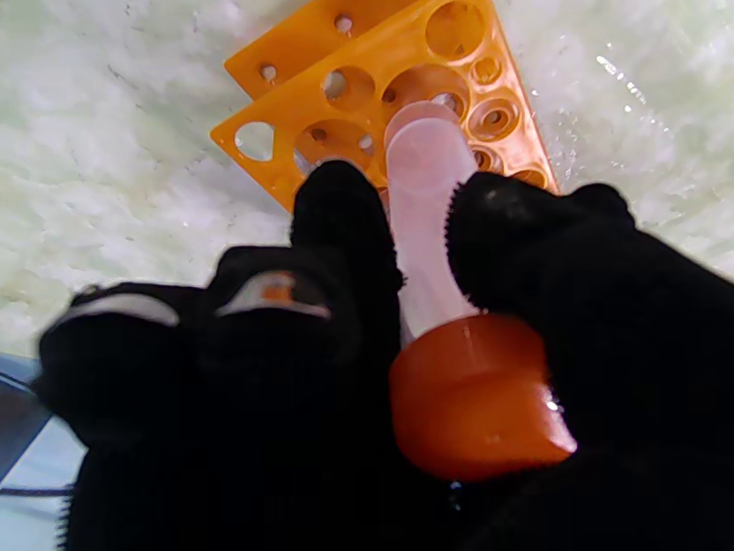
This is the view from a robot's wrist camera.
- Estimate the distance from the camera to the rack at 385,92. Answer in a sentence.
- Relative to the camera, the rack at 385,92 sits at a depth of 16.2cm.
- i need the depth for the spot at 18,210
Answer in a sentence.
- The spot at 18,210 lies at roughly 25.3cm from the camera.
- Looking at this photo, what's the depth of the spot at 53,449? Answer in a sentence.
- The depth of the spot at 53,449 is 44.6cm.
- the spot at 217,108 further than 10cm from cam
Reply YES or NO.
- YES.
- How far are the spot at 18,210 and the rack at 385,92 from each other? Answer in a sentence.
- The actual distance between the spot at 18,210 and the rack at 385,92 is close to 21.1cm.
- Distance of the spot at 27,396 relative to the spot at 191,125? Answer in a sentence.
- A straight line from the spot at 191,125 to the spot at 27,396 would be 37.9cm long.
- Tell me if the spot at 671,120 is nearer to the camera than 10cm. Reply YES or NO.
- NO.
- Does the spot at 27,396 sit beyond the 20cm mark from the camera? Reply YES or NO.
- YES.
